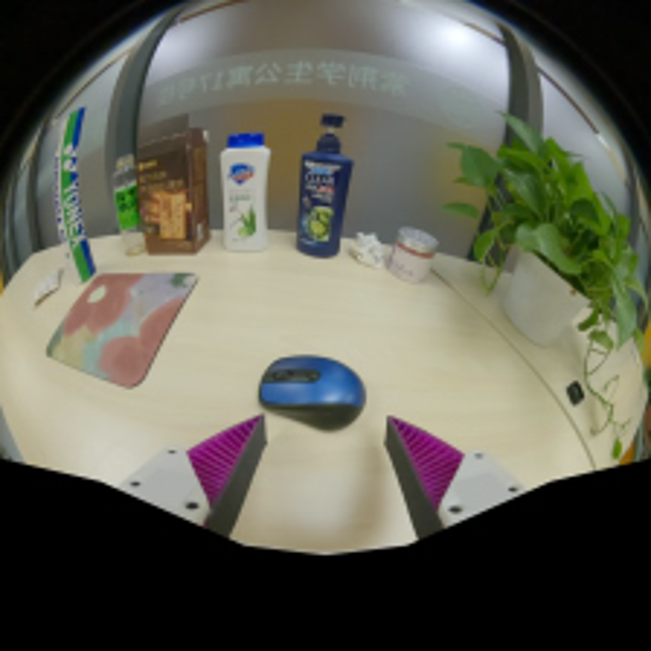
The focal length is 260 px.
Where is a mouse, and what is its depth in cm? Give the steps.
Position in the image: (318, 390)
Edges: (264, 371), (363, 407)
Size in the image = √((363 - 264)² + (407 - 371)²) = 105 px
Actual size ≈ 8.8 cm
Distance = focal length × actual size / size in the image = 260 × 8.8 / 105 = 21.8 cm
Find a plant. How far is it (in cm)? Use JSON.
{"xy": [515, 187], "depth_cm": 20.1}
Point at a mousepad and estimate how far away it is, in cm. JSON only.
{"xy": [117, 329], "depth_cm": 24.6}
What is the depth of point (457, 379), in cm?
26.1
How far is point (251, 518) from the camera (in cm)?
14.0
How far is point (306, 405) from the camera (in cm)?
19.5
